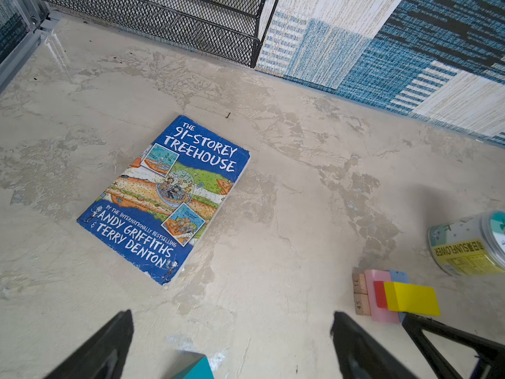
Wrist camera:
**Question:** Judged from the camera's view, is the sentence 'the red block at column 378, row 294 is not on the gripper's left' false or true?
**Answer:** true

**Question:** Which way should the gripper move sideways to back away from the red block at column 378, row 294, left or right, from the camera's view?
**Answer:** left

